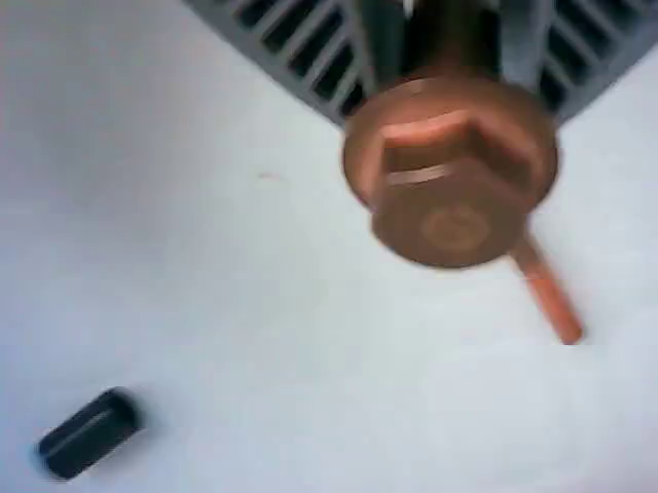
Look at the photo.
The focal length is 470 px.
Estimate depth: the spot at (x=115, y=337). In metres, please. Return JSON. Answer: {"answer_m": 0.298}
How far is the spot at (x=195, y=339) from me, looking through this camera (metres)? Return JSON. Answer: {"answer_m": 0.304}
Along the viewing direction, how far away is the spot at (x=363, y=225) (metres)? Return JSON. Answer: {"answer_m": 0.325}
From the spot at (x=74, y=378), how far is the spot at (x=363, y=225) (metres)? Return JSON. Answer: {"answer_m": 0.209}
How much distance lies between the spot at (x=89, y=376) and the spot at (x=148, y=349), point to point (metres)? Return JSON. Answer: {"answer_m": 0.038}
